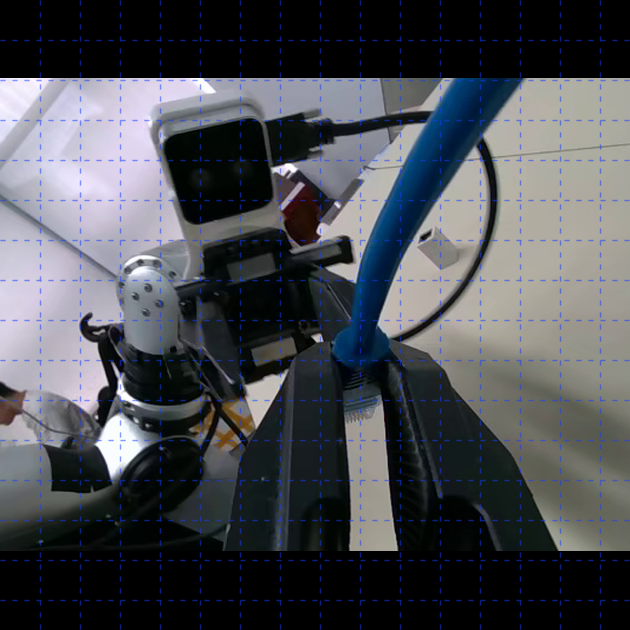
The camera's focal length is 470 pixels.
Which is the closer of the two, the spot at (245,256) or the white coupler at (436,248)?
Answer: The spot at (245,256) is in front.
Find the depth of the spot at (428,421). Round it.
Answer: It's about 7 cm away.
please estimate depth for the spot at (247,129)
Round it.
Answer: Depth: 18 cm.
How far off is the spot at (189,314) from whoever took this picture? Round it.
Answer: It's about 19 cm away.
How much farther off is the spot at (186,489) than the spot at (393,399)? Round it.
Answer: Roughly 27 cm.
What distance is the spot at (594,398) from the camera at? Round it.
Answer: Its depth is about 24 cm.
